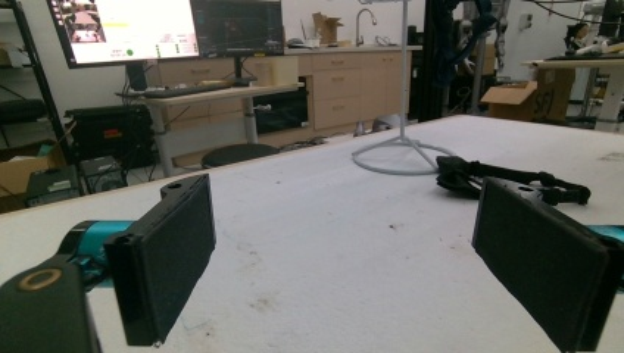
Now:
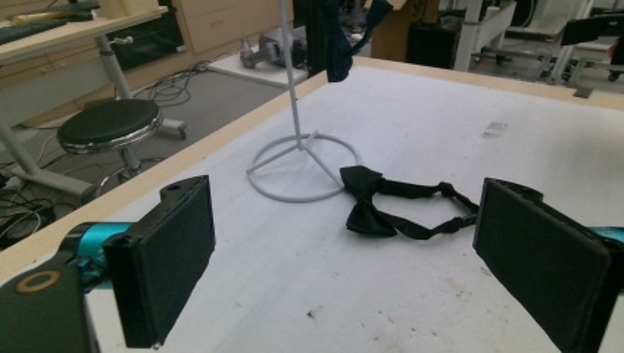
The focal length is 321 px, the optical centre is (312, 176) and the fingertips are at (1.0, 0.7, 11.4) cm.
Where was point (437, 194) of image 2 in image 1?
[536, 183]
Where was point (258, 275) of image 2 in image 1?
[350, 203]
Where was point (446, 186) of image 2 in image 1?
[546, 175]
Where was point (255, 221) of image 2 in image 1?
[353, 179]
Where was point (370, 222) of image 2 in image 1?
[459, 181]
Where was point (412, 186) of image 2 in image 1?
[509, 171]
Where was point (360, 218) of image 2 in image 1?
[450, 178]
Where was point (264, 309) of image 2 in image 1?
[351, 219]
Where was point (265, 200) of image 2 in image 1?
[364, 170]
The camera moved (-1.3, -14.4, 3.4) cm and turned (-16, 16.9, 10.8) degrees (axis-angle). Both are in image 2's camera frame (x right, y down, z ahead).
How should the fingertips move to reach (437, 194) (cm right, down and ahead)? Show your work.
Same point in image 1: (536, 183)
Lens distortion: small
Corrected for the turn = (536, 183) rotated by (16, -16.9, -10.8) degrees = (413, 66)
Disparity in y = 66 - 194 = -128 px
Pixels from centre = 66 - 176 = -110 px
Depth = (focal length * move down - pixels from centre * move ahead) / disparity = (321 * (-14.4) - (-110) * 3.4) / (-128) = (-4622.4 - (-374)) / (-128) = -4248.4 / (-128) = 33.2 cm
Right of the camera ≈ 13.1 cm
Down from the camera ≈ 1.9 cm
Offset = (right, down, depth) - fingertips = (13.1, 1.9, 33.2) - (1.0, 0.7, 11.4) = (12.1, 1.2, 21.8) cm
Between the fingers? no
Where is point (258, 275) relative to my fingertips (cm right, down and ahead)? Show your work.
Same point in image 1: (350, 203)
Lens distortion: small
Corrected for the turn = (350, 203) rotated by (16, -16.9, -10.8) degrees = (250, 114)
Disparity in y = 114 - 275 = -161 px
Pixels from centre = 114 - 176 = -62 px
Depth = (focal length * move down - pixels from centre * move ahead) / disparity = (321 * (-14.4) - (-62) * 3.4) / (-161) = (-4622.4 - (-210.8)) / (-161) = -4411.6 / (-161) = 27.4 cm
Right of the camera = (x - centre x) * depth / focal length = (258 - 312) * 27.4 / 321 = -4.6 cm
Down from the camera = (y - centre y) * depth / focal length = (275 - 176) * 27.4 / 321 = 8.5 cm
Offset = (right, down, depth) - fingertips = (-4.6, 8.5, 27.4) - (1.0, 0.7, 11.4) = (-5.6, 7.8, 16.0) cm
Between the fingers? no
